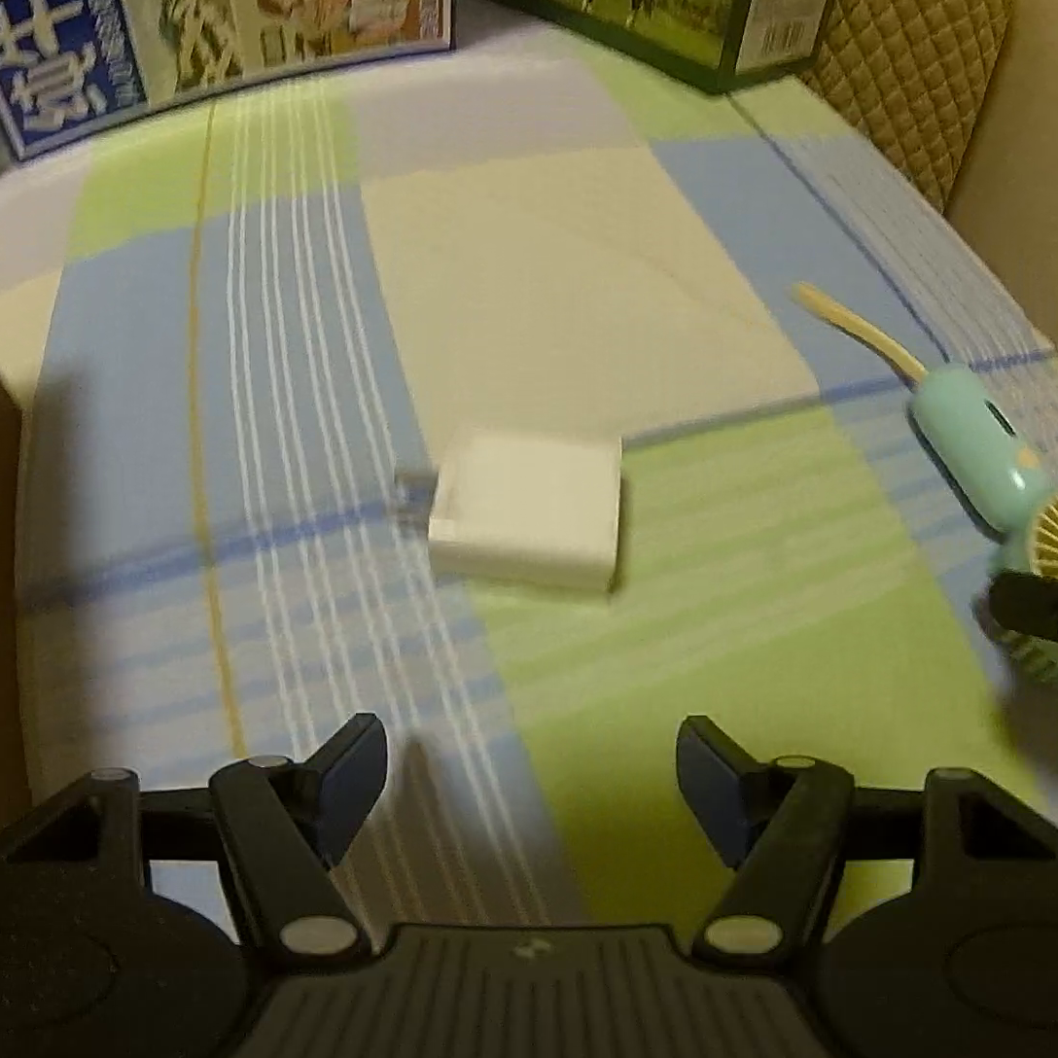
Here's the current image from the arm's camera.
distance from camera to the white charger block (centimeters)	19.6
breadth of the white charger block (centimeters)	5.0
